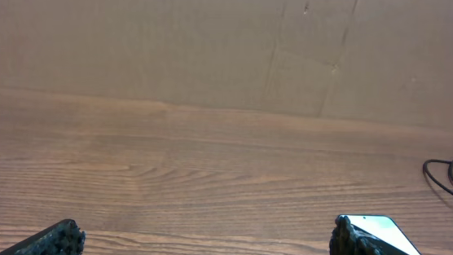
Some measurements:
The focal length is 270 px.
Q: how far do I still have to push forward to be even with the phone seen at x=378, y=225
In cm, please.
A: 18.0 centimeters.
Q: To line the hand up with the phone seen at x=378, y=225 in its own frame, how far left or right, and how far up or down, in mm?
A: Go 212 millimeters to the right and 169 millimeters down.
